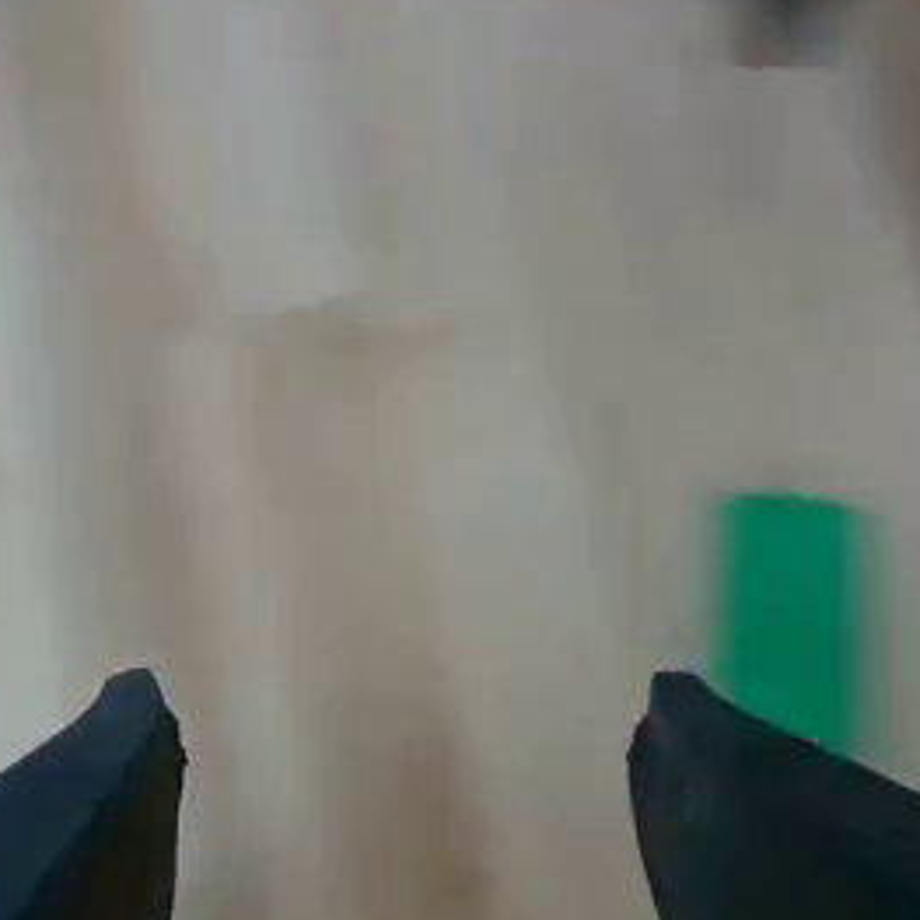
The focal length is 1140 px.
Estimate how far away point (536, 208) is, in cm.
28.1
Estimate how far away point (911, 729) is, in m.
0.25
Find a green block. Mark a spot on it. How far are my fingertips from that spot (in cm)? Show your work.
Where the fingertips would meet: pixel (402, 737), depth ≈ 11.0 cm
Green block: pixel (788, 550), depth ≈ 24.8 cm
Ahead = object depth − fingertip depth = 24.8 − 11.0 = 13.8 cm
Right of the fingertips ≈ 9.8 cm
Down from the fingertips ≈ -1.6 cm
Total distance = √(ahead² + right² + down²) = √(13.8² + 9.8² + (-1.6)²) = 17.0 cm
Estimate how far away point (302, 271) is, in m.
0.28
